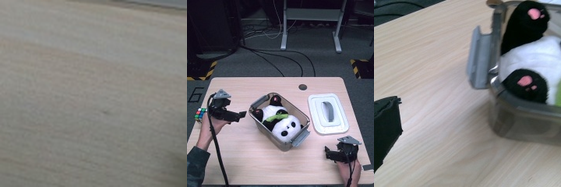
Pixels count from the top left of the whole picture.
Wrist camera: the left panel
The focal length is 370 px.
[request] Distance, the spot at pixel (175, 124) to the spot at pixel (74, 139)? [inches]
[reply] Estimated: 1.2 inches.
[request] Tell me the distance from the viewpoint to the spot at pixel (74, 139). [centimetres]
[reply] Somewhere near 10.7 centimetres.
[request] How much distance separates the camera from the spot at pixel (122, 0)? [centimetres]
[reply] About 13.5 centimetres.
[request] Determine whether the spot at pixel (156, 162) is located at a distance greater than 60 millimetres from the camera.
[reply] yes
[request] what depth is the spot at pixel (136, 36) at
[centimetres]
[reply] About 12.8 centimetres from the camera.
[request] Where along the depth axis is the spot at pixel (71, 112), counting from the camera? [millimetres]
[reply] Close to 110 millimetres.
